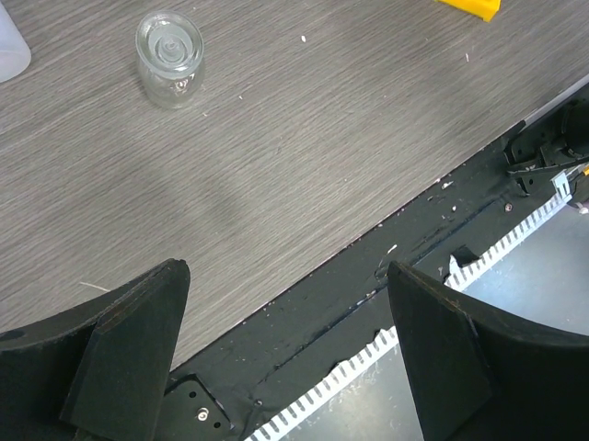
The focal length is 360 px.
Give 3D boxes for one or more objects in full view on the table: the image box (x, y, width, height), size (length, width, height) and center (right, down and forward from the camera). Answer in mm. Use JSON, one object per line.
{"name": "clear glass jar", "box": [135, 11, 69, 97], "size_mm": [42, 39, 89], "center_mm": [-87, -106, 254]}

